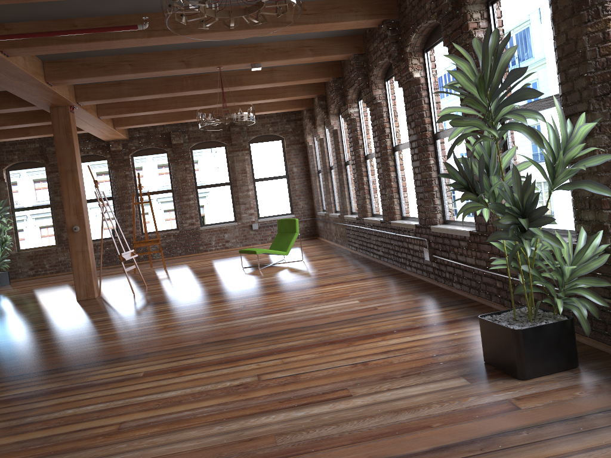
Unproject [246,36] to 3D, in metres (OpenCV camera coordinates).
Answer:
(-0.39, -1.10, 3.45)

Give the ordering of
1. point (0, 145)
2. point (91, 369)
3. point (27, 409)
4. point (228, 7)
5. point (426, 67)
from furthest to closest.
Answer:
point (0, 145) → point (426, 67) → point (91, 369) → point (27, 409) → point (228, 7)

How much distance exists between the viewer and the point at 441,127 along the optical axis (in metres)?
5.91

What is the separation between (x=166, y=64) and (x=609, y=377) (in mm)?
6195

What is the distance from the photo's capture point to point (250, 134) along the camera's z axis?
1356cm

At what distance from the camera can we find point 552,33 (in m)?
3.63

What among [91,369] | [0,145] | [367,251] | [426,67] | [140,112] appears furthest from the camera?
[0,145]

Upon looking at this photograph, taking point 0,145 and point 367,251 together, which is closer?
point 367,251

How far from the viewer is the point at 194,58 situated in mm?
7197

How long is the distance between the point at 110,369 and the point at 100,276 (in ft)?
14.8

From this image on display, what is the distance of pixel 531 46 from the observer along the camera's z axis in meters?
4.11

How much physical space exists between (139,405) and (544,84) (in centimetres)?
372

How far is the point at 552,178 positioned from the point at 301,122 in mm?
10951

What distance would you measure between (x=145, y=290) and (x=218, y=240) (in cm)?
491

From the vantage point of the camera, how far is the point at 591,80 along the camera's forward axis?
10.7ft

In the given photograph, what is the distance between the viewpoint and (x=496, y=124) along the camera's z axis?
3113mm

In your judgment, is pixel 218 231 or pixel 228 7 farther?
pixel 218 231

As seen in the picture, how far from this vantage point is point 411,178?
7.00 m

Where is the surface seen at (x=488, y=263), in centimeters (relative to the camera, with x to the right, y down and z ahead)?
(168, 54, 485)

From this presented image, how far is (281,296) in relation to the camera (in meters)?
6.65

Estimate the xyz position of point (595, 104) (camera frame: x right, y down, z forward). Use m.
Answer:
(1.79, -0.62, 3.26)

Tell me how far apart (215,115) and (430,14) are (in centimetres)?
305
